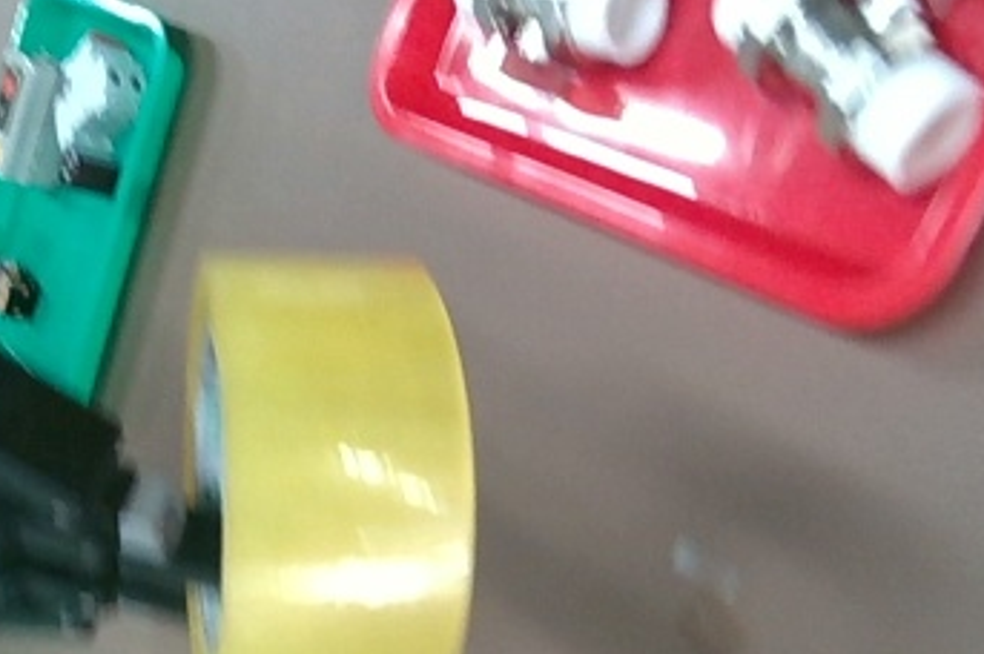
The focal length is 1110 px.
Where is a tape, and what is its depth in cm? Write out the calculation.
Position in the image: (328, 489)
Endpoints: (219, 496), (474, 496)
Span in pixels = 474 - 219 = 255 px
Real span ≈ 6.3 cm
Depth = focal length × real span / span in pixels = 1110 × 6.3 / 255 = 27.4 cm
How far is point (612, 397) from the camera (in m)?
0.50
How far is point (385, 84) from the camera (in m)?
0.57
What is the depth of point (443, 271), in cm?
58.4
